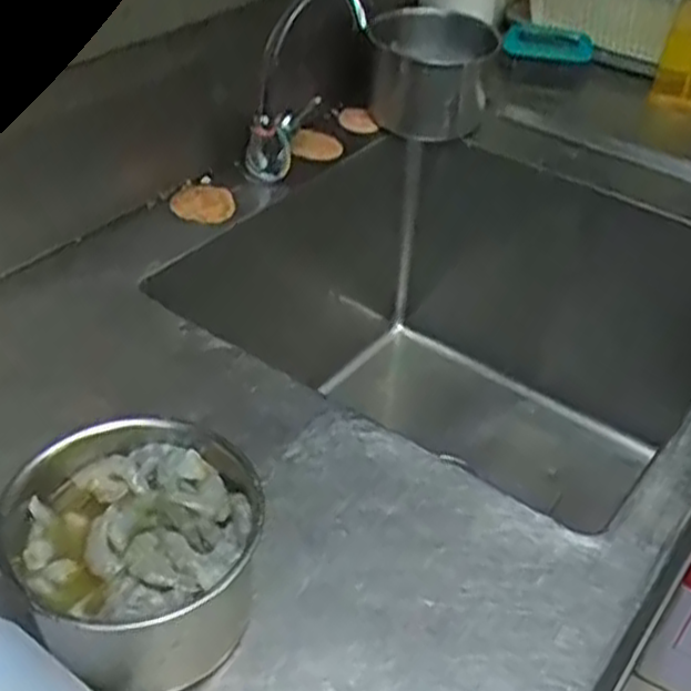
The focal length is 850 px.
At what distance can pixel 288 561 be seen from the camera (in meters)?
0.616

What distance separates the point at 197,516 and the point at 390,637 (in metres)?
0.162

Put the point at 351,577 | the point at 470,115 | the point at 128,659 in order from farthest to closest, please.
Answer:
1. the point at 470,115
2. the point at 351,577
3. the point at 128,659

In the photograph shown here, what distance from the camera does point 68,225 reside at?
93.2 centimetres

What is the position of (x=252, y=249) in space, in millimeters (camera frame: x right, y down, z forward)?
(-146, -151, 1346)

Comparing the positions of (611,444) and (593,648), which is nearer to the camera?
(593,648)

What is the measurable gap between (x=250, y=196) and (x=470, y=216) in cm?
41.1

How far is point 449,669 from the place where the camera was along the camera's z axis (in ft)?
1.817

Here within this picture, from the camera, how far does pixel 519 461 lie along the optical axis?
3.892 ft

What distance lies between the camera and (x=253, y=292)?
4.577 feet

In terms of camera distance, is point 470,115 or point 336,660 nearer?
point 336,660

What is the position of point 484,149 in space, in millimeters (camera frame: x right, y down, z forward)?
(188, -266, 1162)

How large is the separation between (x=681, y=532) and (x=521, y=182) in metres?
0.631

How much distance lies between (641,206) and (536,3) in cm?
58.1

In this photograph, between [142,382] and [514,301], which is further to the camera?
[514,301]

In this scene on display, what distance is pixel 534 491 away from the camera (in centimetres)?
116.7

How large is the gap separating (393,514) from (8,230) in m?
0.507

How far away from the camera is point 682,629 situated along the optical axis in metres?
1.321

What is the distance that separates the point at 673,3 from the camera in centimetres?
131.7

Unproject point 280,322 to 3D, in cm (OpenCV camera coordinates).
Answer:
(-10.9, -3.9, 142.3)

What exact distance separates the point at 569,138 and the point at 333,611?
2.669ft

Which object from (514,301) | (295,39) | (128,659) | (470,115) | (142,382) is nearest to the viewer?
(128,659)

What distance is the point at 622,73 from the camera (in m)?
1.267
